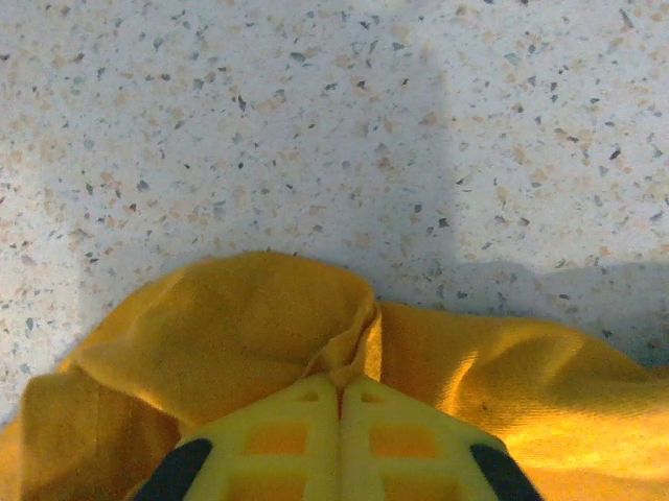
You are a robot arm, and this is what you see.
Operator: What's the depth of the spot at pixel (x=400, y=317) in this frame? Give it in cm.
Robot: 10.2 centimeters
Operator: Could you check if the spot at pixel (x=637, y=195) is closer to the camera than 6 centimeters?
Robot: No
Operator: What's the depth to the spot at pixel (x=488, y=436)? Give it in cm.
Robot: 6.5 centimeters
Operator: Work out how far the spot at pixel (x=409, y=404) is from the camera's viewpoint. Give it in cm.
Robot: 7.6 centimeters
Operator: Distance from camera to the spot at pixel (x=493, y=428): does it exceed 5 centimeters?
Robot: Yes
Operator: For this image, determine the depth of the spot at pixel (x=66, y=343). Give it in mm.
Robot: 120 millimeters
